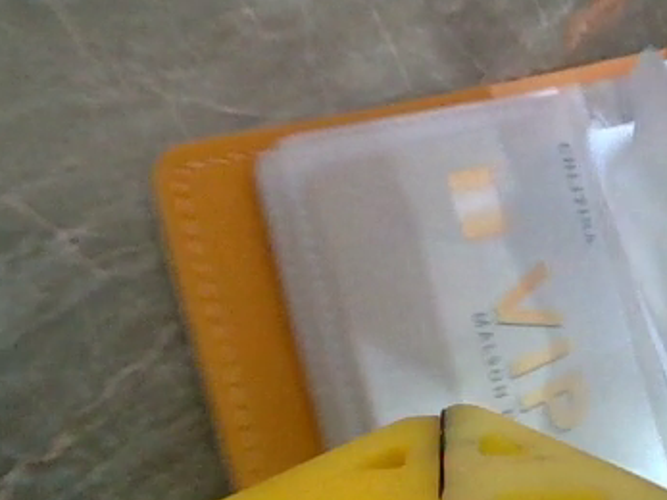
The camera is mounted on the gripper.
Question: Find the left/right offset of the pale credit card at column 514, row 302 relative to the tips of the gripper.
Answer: right 0.009 m

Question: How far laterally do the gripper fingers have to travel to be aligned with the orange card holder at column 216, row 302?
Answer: left 0.034 m

